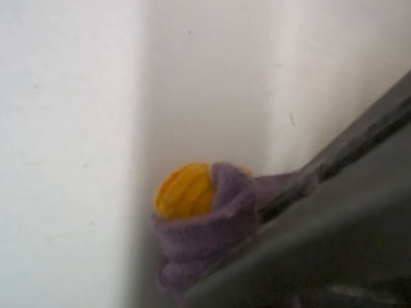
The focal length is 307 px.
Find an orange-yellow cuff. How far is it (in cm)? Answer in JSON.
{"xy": [184, 192], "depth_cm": 8.0}
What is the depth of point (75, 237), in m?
0.077
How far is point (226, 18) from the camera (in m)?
0.094
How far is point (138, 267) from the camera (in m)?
0.086
